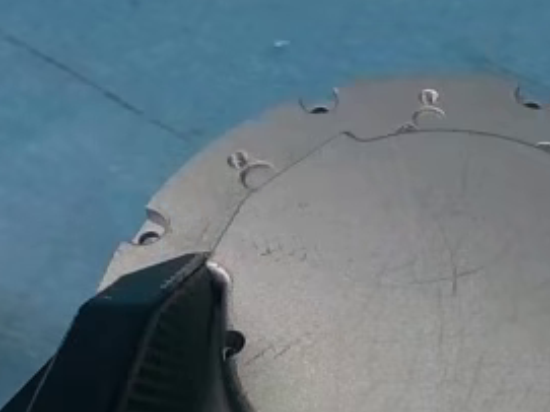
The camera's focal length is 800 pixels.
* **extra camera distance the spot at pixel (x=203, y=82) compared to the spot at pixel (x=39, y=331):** 2.7 centimeters
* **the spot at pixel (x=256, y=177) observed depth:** 11.8 centimeters
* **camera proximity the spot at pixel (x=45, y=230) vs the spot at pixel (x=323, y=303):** The spot at pixel (x=323, y=303)
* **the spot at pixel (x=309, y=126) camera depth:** 12.2 centimeters
